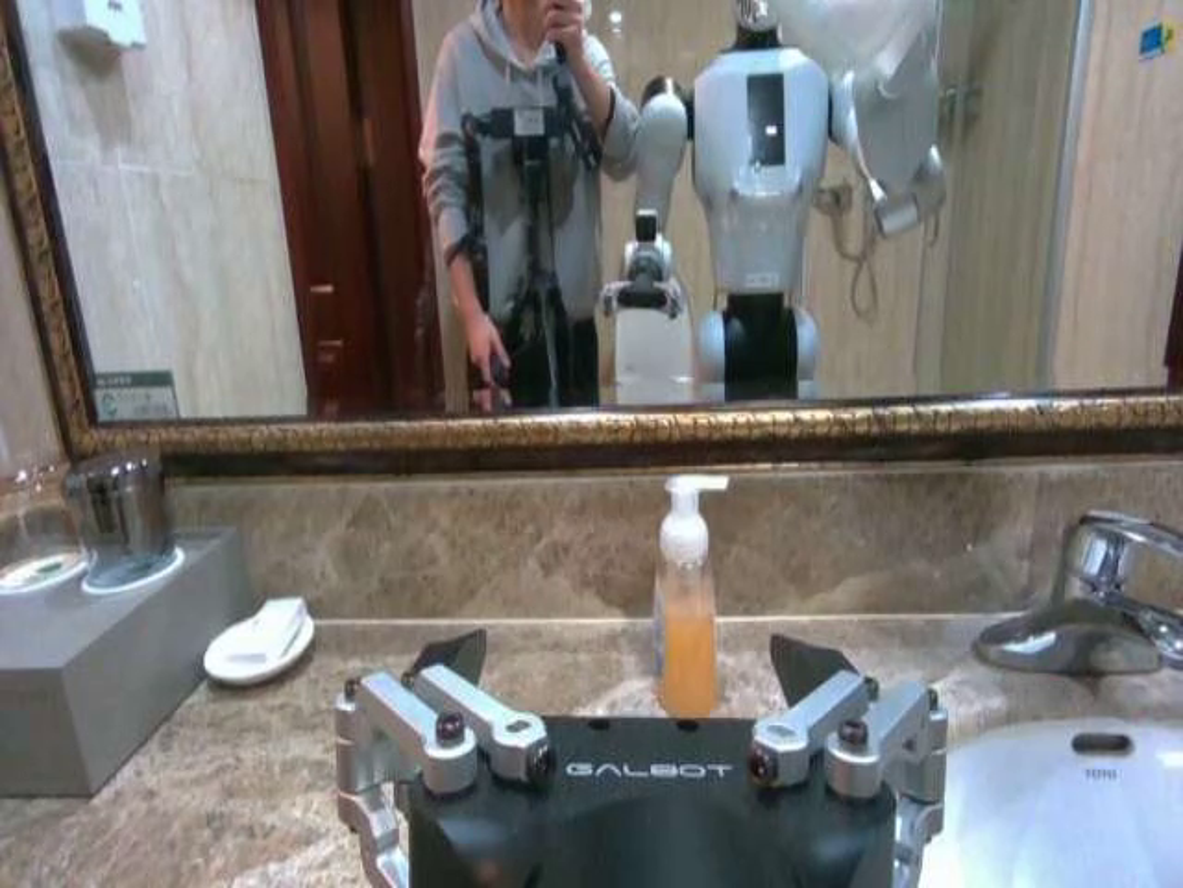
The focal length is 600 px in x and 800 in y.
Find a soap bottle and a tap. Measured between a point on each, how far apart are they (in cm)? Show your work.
Soap bottle: at (684, 591), depth: about 41.8 cm
Tap: at (1095, 629), depth: about 41.3 cm
Offset across the image: about 28.5 cm
Depth offset = 41.8 - 41.3 = 0.5 cm
Distance = sqrt(offset across the image^2 + depth offset^2) = sqrt(28.5^2 + 0.5^2) = 28.5 cm
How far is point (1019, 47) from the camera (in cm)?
189.7
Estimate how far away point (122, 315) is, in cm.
66.4
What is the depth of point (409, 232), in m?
1.558
